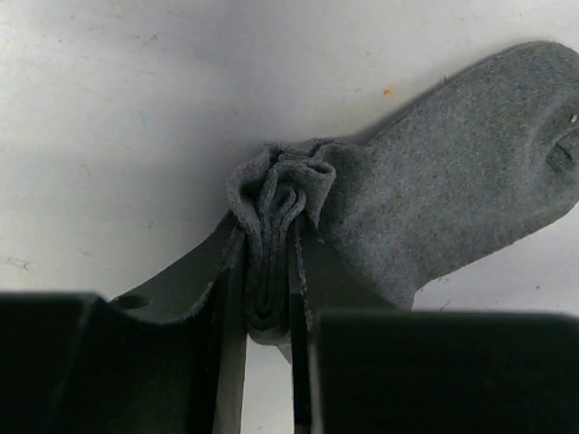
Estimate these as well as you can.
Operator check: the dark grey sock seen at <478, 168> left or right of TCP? right
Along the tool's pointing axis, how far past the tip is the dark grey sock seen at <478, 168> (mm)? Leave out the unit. 33
